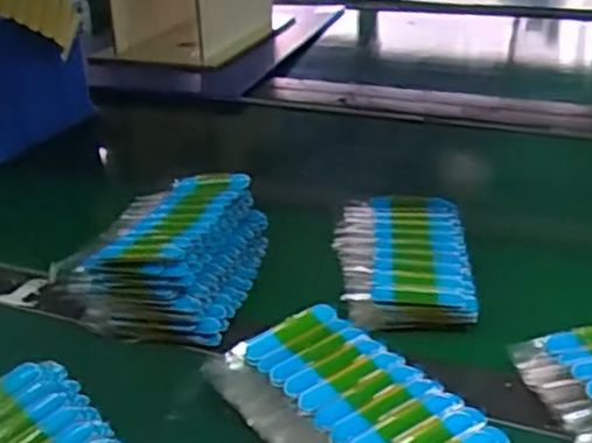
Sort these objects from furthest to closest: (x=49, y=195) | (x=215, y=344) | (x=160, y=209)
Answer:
(x=49, y=195) → (x=160, y=209) → (x=215, y=344)

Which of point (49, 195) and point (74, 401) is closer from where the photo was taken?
point (74, 401)

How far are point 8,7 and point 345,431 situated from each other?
0.586 m

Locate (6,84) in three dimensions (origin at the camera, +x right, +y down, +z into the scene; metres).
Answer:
(-0.285, -0.135, 0.762)

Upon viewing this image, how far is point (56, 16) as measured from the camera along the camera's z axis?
0.795 meters

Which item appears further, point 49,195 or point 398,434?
point 49,195

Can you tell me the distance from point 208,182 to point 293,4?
763 mm

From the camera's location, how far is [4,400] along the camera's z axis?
16.13 inches

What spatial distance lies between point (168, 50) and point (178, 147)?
8.11 inches

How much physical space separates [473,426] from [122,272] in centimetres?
25.1

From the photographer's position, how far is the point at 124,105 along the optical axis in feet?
3.942

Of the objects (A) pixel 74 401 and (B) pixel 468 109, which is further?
(B) pixel 468 109

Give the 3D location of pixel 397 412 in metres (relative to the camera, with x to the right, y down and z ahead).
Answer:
(0.052, 0.098, 0.396)

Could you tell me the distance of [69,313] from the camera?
52.2 cm

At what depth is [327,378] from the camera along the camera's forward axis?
16.84 inches

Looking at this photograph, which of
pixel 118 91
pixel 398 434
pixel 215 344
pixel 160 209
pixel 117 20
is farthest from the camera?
pixel 118 91

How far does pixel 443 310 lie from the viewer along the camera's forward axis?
514mm

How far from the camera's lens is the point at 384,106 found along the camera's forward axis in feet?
2.891

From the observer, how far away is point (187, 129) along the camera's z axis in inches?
51.18

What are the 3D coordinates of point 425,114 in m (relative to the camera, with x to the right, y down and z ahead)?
(0.145, -0.119, 0.860)

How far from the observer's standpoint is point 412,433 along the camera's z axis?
1.257 ft

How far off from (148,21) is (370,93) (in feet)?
1.267

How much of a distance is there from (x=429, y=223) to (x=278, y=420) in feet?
0.802
